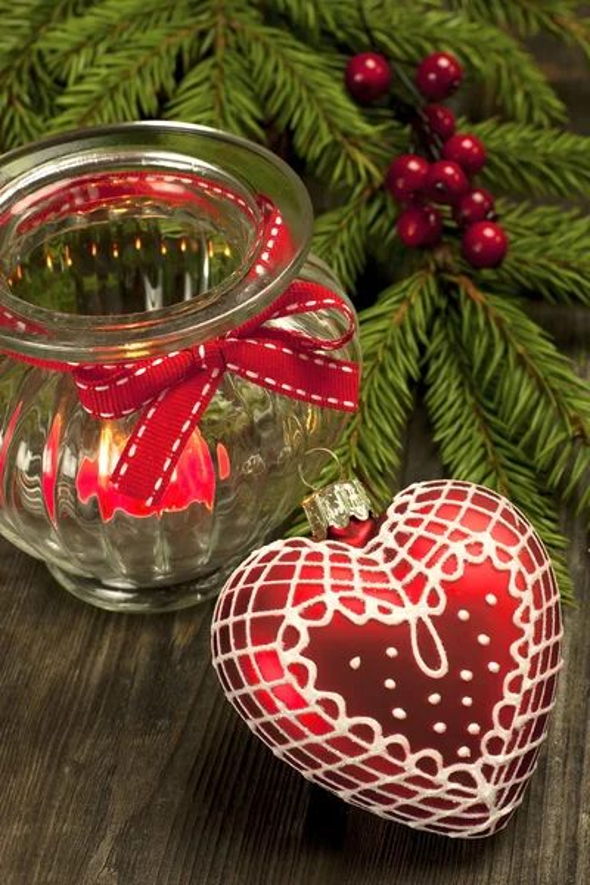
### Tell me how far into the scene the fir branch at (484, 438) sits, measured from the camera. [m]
0.545 meters

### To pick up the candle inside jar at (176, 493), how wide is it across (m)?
0.035 meters

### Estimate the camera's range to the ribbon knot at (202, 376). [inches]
19.0 inches

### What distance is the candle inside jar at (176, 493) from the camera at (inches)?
19.7 inches

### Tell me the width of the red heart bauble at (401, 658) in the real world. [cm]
8.1 centimeters

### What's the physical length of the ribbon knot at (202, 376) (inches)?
2.6 inches

